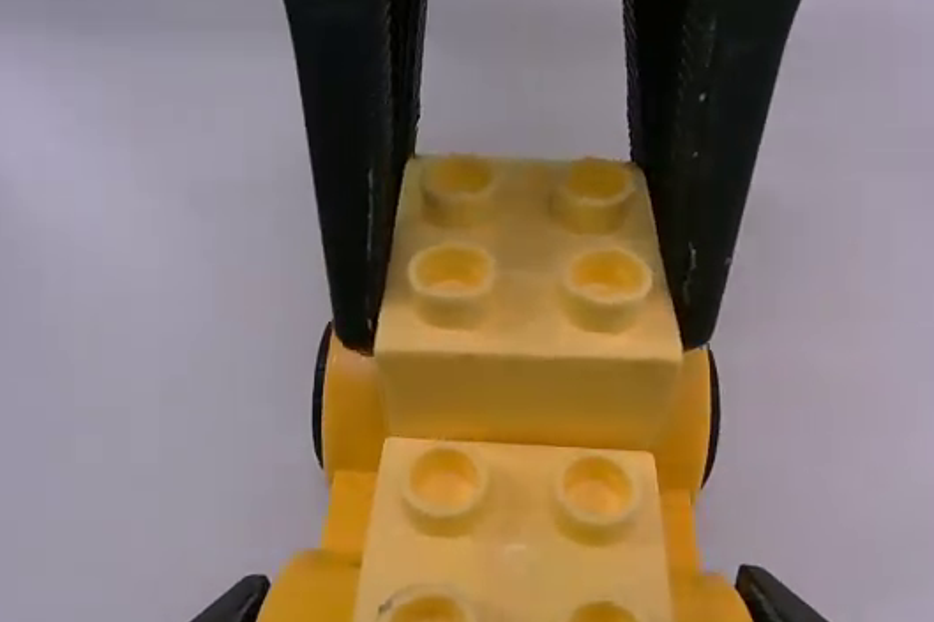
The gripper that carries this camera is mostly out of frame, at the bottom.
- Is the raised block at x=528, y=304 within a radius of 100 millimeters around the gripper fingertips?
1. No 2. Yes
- 2
